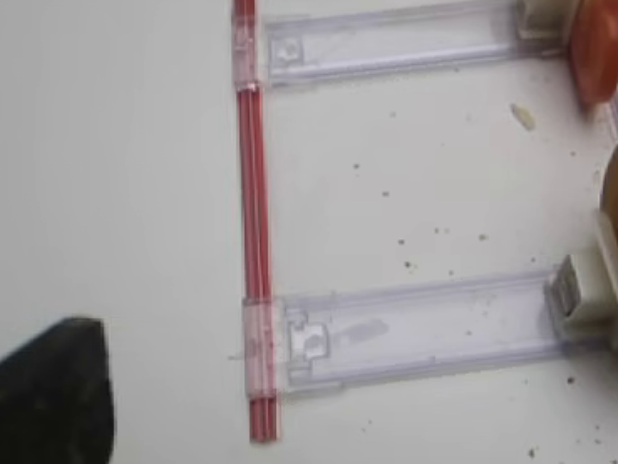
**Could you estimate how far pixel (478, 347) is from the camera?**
About 0.321 m.

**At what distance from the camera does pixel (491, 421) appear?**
About 0.310 m.

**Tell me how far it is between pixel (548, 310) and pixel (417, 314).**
About 0.052 m.

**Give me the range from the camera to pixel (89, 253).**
About 0.355 m.

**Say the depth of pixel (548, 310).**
About 0.324 m.

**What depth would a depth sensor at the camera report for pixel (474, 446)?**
About 0.308 m.

